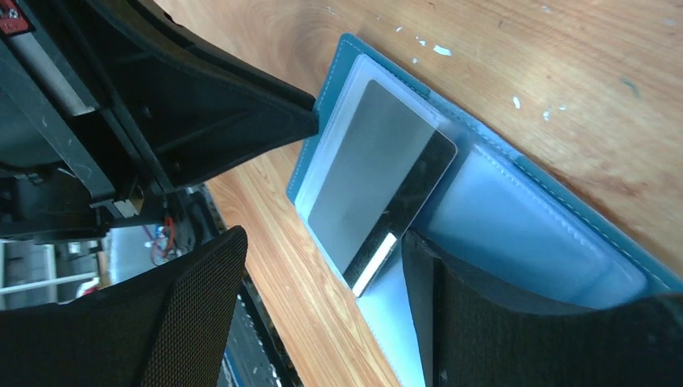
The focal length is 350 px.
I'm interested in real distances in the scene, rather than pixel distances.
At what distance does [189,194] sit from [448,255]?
318mm

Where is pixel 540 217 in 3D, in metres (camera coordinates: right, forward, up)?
(0.063, 0.107, -0.008)

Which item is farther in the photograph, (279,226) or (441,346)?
(279,226)

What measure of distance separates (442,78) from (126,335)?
0.434 ft

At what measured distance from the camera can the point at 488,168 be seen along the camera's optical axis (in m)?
0.118

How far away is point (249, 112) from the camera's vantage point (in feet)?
0.552

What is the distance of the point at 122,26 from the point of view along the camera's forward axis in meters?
0.122

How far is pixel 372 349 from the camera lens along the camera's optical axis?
17.7 cm

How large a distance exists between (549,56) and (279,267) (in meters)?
0.197

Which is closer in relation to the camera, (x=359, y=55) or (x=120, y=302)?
(x=120, y=302)

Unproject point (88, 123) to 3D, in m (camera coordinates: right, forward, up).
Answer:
(-0.097, 0.134, 0.026)

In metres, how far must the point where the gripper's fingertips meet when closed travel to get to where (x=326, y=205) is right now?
0.033

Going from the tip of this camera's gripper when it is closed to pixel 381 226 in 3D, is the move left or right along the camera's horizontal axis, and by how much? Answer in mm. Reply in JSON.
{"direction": "right", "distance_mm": 25}

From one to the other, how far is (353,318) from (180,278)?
12.0cm

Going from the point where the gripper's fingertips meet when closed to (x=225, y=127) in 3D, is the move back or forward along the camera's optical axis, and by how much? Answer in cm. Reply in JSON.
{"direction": "forward", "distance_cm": 2.0}

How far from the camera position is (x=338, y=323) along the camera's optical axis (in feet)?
0.643

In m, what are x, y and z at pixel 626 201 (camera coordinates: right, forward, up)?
(0.082, 0.097, -0.003)

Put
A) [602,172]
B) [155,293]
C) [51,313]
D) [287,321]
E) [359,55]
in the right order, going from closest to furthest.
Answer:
[51,313] → [155,293] → [602,172] → [359,55] → [287,321]

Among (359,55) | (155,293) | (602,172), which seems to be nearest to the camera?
(155,293)

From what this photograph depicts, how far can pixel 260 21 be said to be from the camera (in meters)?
0.244

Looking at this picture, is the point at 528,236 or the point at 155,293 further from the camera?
the point at 528,236

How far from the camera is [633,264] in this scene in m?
0.093

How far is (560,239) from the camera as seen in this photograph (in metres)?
0.103

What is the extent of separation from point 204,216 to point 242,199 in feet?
0.279

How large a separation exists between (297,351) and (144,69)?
0.616 feet

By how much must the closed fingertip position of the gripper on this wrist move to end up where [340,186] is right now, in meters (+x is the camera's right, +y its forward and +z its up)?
(0.007, 0.021, 0.022)

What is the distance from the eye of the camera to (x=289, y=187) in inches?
8.37
